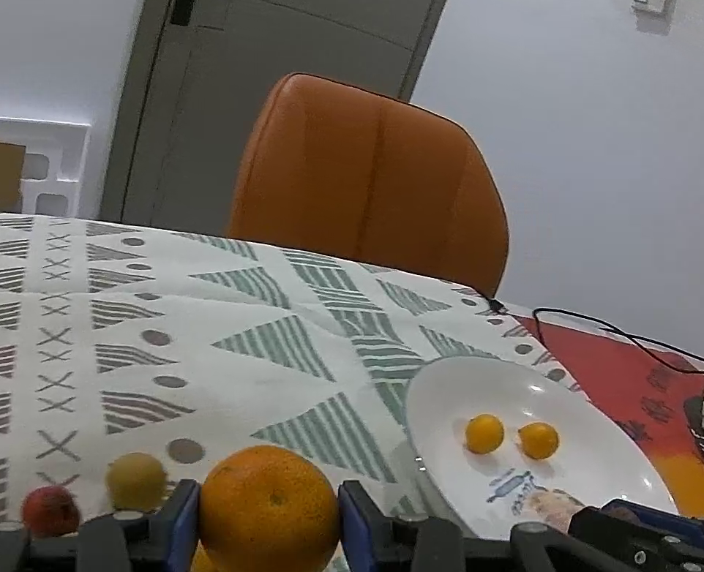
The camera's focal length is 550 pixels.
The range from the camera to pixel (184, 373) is twenty-nine centimetres.
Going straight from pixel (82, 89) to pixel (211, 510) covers one hundred fifty-nine centimetres.
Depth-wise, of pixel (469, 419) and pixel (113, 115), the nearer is pixel (469, 419).
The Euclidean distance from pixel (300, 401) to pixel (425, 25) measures one hundred sixty-six centimetres.
